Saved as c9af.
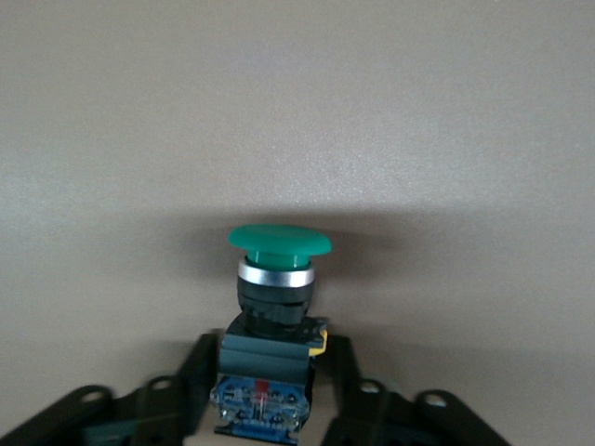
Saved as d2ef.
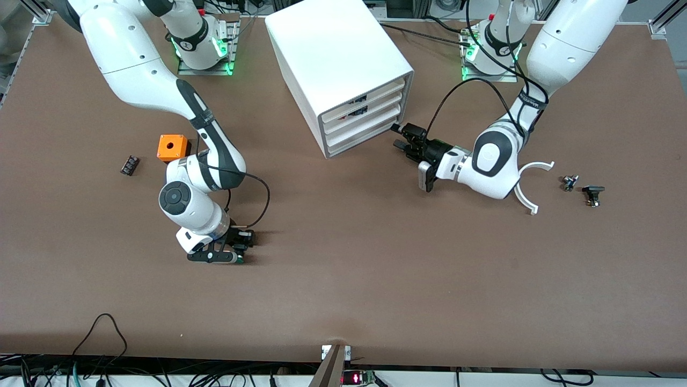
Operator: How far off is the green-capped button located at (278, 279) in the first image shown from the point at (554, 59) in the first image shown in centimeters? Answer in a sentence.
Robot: distance from the point at (554, 59) in the first image shown to the green-capped button located at (278, 279) in the first image shown is roughly 13.8 cm
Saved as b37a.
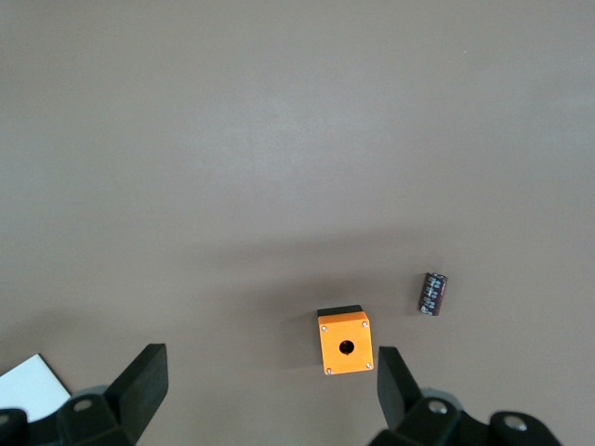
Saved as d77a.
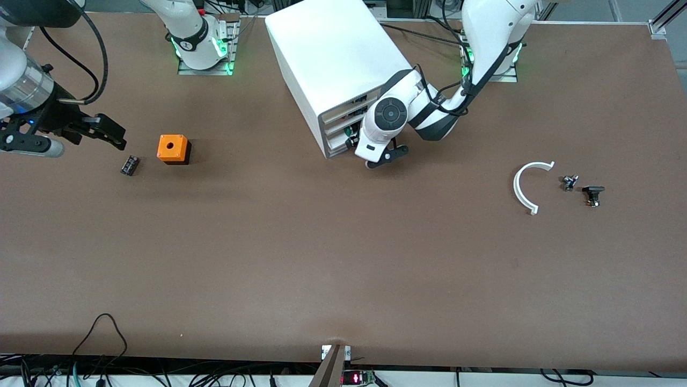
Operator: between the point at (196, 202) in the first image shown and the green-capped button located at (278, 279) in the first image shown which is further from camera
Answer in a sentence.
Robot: Given the point at (196, 202) in the first image shown and the green-capped button located at (278, 279) in the first image shown, the farther one from the lens is the point at (196, 202) in the first image shown.
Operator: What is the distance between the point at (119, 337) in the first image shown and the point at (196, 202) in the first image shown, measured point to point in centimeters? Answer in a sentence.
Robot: Going straight from the point at (119, 337) in the first image shown to the point at (196, 202) in the first image shown covers 7.3 cm.
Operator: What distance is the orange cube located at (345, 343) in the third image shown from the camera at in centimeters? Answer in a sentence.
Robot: The orange cube located at (345, 343) in the third image shown lies at roughly 54.1 cm from the camera.
